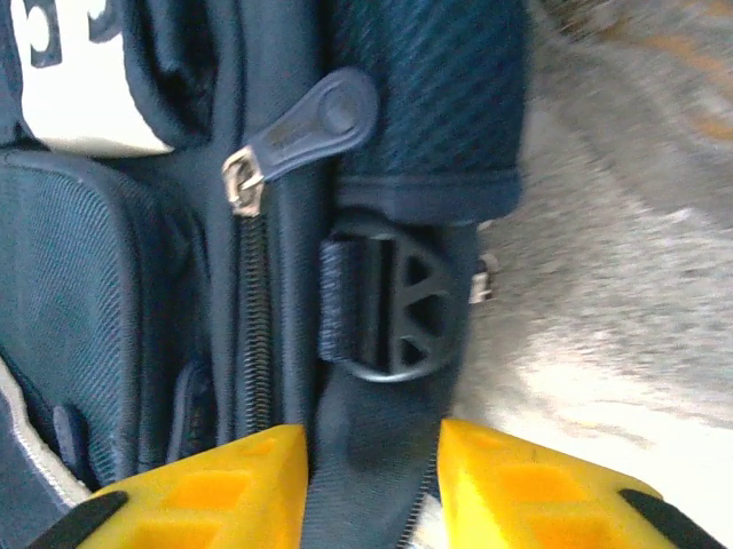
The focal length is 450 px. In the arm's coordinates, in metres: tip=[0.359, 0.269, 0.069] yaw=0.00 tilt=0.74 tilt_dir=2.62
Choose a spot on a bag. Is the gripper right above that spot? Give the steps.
Bag: pixel (250, 185)
Where the gripper would land: (384, 436)
Error right in the image ~ -0.026 m
Error up in the image ~ 0.054 m
Image right, in the arm's axes = (cos(yaw), sin(yaw)) = (cos(0.00), sin(0.00)) = (1.000, 0.000)
Image up, in the arm's axes = (-sin(yaw), cos(yaw)) = (0.000, 1.000)
Move = error right * image right + error up * image up = -0.026 * (1.000, 0.000) + 0.054 * (0.000, 1.000) = (-0.026, 0.054) m
New position = tip + move = (0.359, 0.269) + (-0.026, 0.054) = (0.333, 0.323) m
Distance to move = sqrt((-0.026)**2 + 0.054**2) = 0.060 m
Lined up (within 0.02 m)? 0.060 >= 0.02, so no
